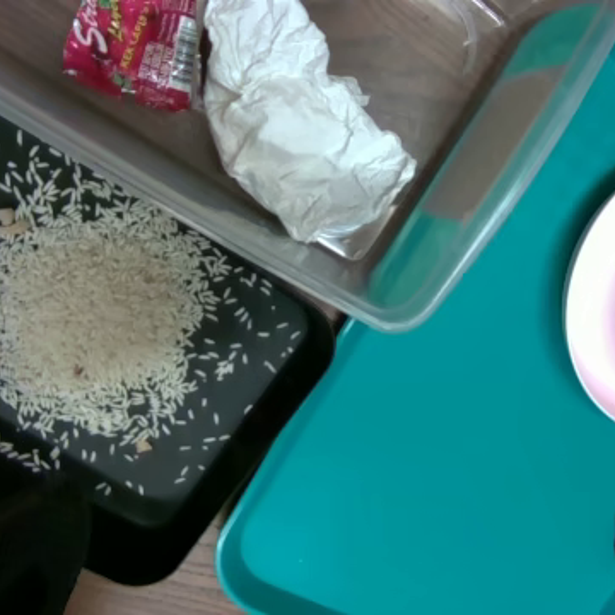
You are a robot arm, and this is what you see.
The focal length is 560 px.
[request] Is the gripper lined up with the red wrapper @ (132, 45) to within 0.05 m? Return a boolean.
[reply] false
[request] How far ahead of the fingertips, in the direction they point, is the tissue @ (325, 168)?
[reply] Looks like 190 mm.
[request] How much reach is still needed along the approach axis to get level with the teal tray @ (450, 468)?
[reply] Looks like 209 mm.
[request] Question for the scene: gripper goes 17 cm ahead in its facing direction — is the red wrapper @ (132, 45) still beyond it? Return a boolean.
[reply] true
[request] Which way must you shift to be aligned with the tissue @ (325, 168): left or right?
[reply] Looks like left.
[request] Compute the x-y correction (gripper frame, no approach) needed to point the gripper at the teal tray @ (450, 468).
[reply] Move the gripper 61 mm right and 180 mm down.
